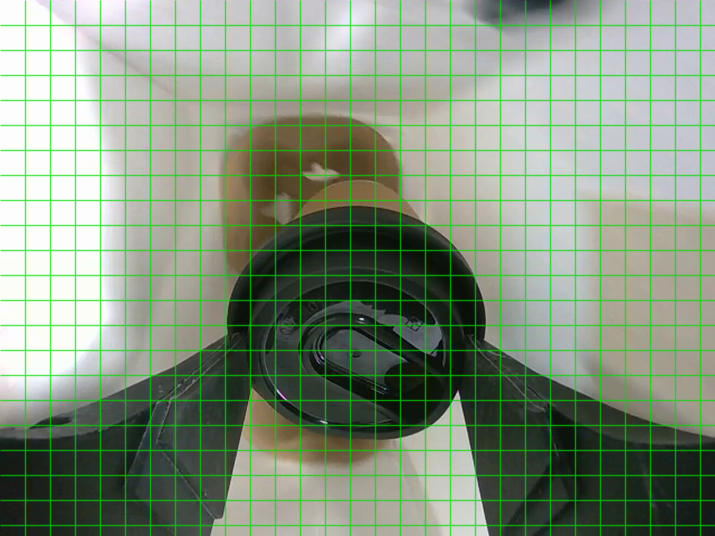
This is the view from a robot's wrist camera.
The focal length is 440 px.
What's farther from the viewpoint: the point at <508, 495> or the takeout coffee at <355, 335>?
It's the takeout coffee at <355, 335>.
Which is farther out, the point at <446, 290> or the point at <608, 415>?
The point at <446, 290> is deeper.
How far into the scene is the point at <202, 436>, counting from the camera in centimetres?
10.0 centimeters from the camera.
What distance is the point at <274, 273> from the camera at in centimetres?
I'd say 13.4 centimeters.
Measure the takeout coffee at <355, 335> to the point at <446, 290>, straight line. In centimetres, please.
About 3.1 centimeters apart.
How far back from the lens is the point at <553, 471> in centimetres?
About 7.5 centimeters from the camera.
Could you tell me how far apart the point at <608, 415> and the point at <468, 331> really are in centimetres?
I'd say 6.4 centimeters.
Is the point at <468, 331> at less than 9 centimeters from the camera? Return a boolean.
False
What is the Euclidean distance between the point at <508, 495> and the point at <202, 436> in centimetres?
Just about 7.0 centimeters.
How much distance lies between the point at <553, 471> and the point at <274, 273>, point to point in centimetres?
roughly 9.0 centimeters
